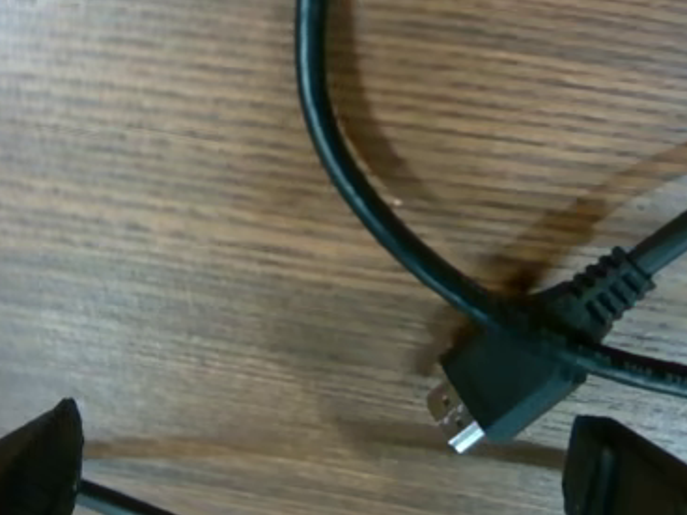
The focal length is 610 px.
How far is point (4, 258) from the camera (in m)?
0.132
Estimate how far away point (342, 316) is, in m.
0.131
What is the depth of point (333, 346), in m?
0.134
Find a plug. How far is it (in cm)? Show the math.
Pixel: (501, 385)
Edges: (439, 424), (643, 272)
Apparent size = √((643 − 439)² + (424 − 272)²) = 254 px
Actual size ≈ 5.0 cm
Distance from the camera = focal length × actual size / apparent size = 610 × 5.0 / 254 = 12.0 cm
